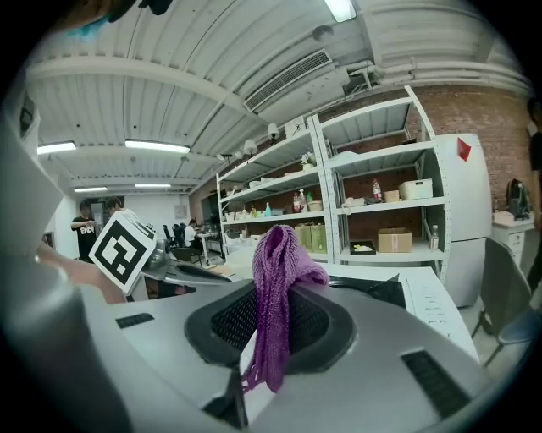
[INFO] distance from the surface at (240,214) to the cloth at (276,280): 2.0 meters
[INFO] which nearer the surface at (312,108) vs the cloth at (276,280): the cloth at (276,280)
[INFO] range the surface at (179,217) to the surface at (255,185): 5.0 meters
